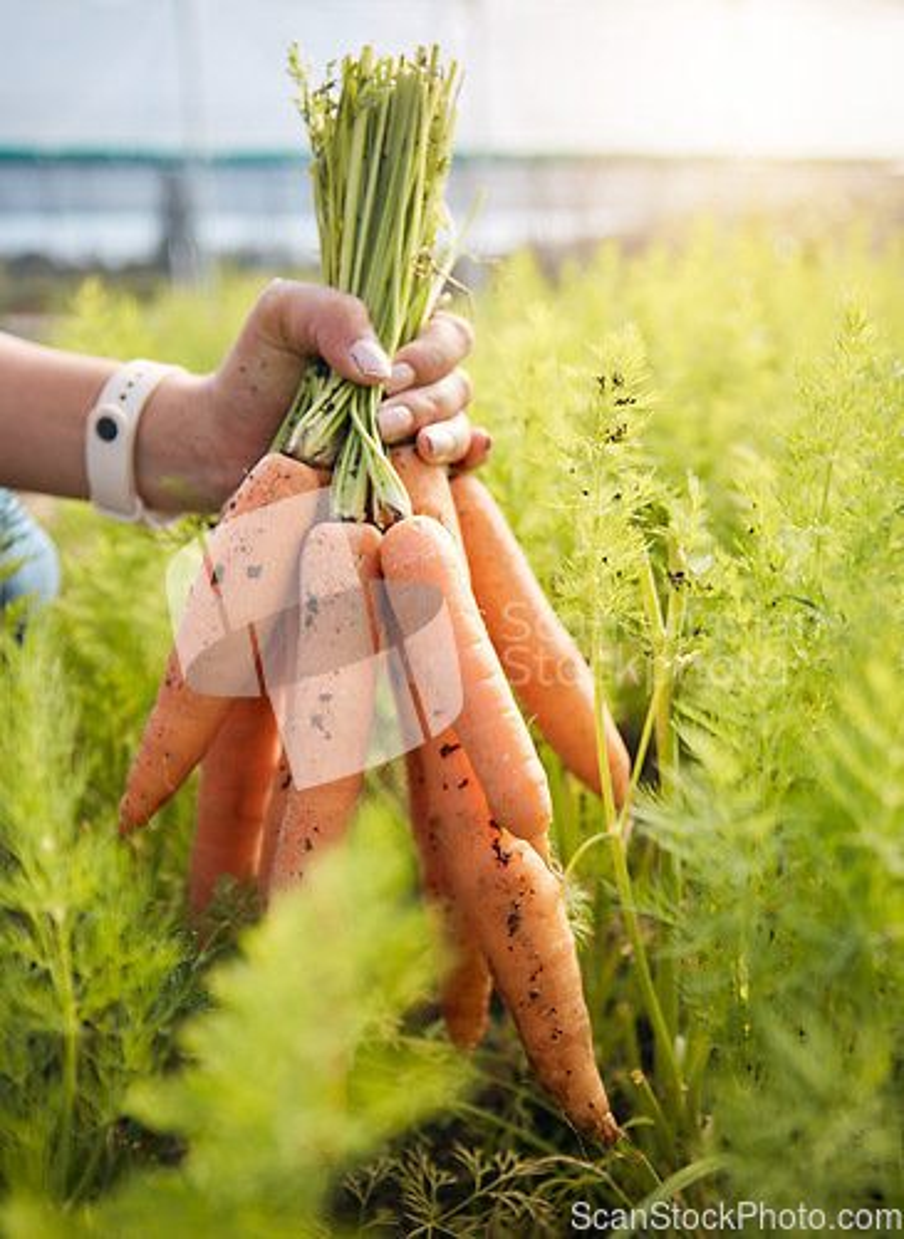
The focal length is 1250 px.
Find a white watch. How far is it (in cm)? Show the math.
Pixel: (122, 444)
Endpoints: (115, 519), (130, 363)
Apparent span = sqrt((130 - 115)**2 + (519 - 363)**2) = 157 px
True span ~ 6.2 cm
Depth = focal length * true span / apparent span = 1250 * 6.2 / 157 = 49.4 cm
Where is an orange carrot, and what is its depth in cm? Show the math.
Pixel: (518, 940)
Endpoints: (439, 737), (608, 1143)
Apparent span = sqrt((608 - 439)**2 + (1143 - 737)**2) = 440 px
True span ~ 13.9 cm
Depth = focal length * true span / apparent span = 1250 * 13.9 / 440 = 39.5 cm
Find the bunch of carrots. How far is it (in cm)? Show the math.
Pixel: (328, 685)
Endpoints: (320, 112), (580, 1131)
Apparent span = sqrt((580 - 320)**2 + (1131 - 112)**2) = 1052 px
True span ~ 34.5 cm
Depth = focal length * true span / apparent span = 1250 * 34.5 / 1052 = 41.0 cm
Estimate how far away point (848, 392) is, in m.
0.389
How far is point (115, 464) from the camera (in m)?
0.494
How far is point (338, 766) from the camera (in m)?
0.398
